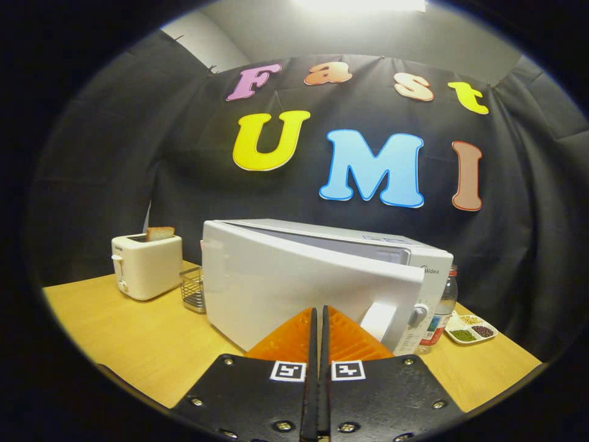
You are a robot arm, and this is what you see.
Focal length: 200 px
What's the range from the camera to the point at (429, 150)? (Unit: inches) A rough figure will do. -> 22
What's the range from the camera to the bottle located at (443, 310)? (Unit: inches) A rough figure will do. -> 9
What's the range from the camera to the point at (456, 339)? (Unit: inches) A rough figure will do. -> 10
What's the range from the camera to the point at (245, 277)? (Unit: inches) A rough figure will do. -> 9
